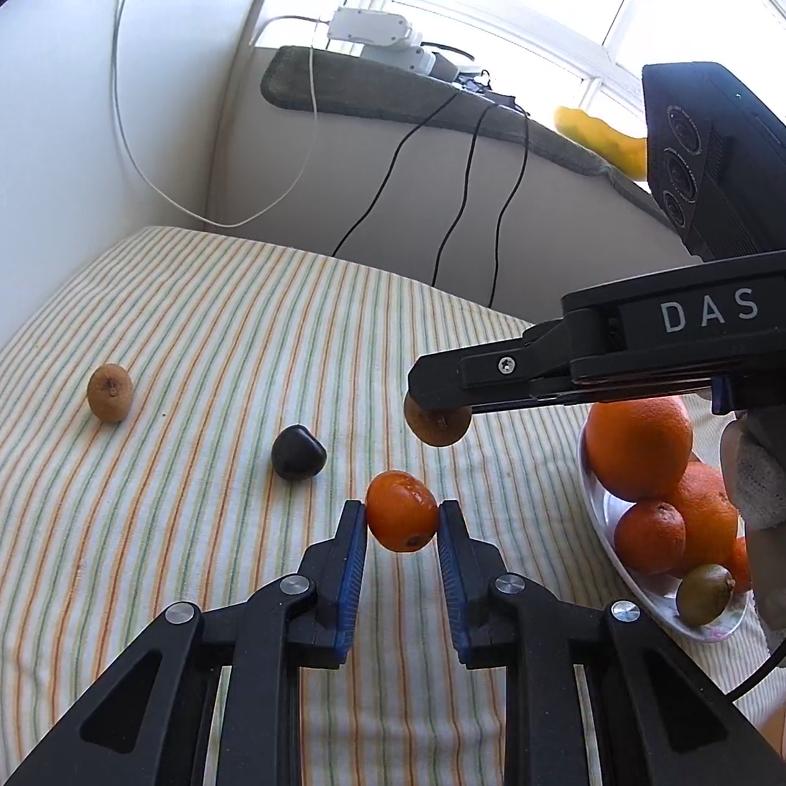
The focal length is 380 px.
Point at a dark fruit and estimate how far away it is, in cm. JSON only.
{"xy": [296, 453], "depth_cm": 15.5}
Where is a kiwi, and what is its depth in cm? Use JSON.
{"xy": [110, 385], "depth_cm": 13.5}
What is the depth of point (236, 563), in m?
0.126
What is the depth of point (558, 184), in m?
0.377
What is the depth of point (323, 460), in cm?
16.2
